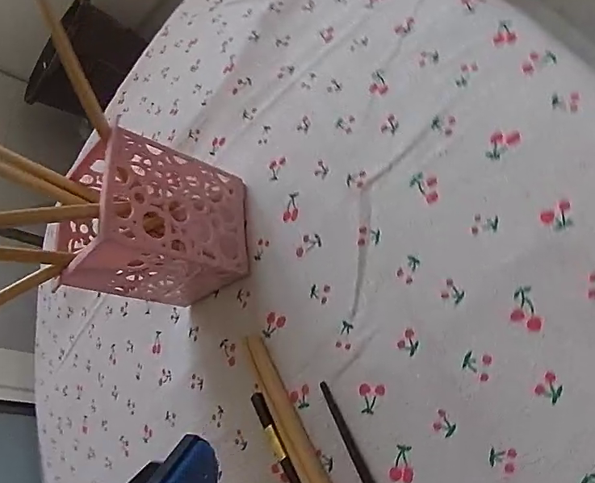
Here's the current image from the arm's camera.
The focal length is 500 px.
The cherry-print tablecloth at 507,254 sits 19 centimetres from the camera.
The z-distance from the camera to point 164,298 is 32 centimetres.
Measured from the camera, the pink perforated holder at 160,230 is 26 centimetres away.
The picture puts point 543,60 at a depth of 20 centimetres.
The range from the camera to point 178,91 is 43 centimetres.
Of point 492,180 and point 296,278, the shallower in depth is point 492,180.
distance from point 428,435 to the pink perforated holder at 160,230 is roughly 17 centimetres
